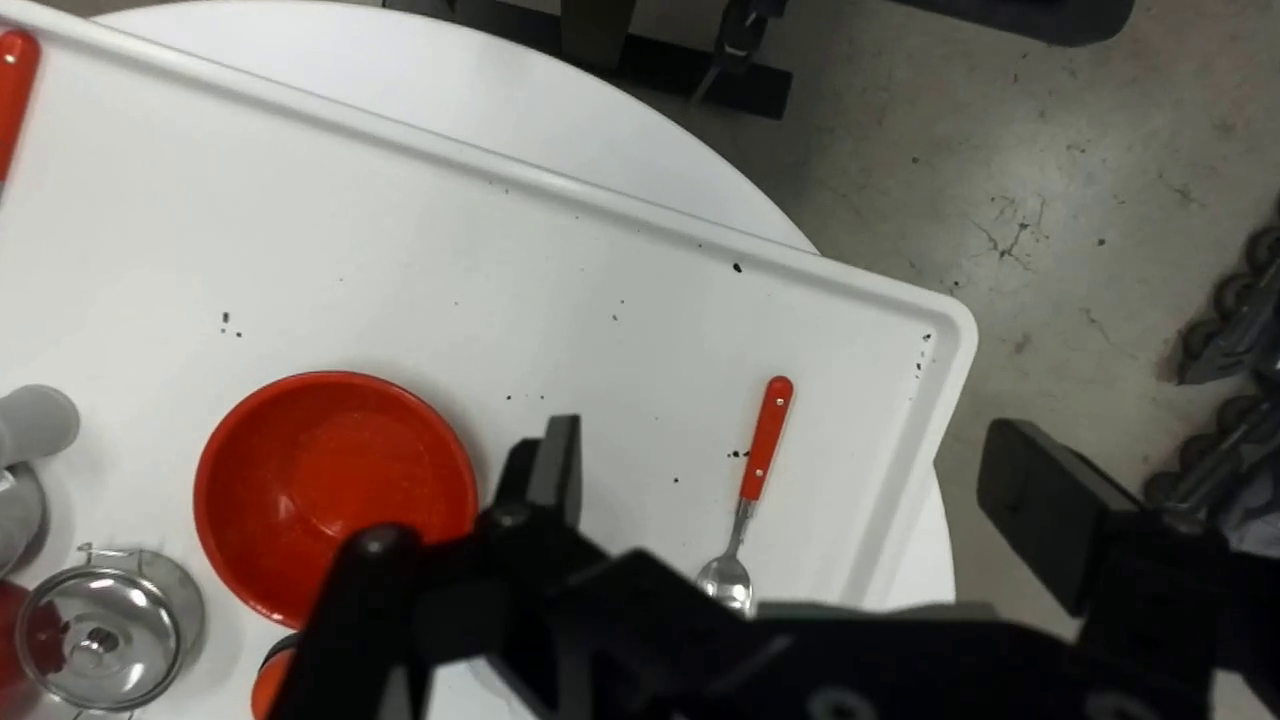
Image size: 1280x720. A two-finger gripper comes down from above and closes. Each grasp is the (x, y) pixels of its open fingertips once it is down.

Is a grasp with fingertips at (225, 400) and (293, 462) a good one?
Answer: Yes

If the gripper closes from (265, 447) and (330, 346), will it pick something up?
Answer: No

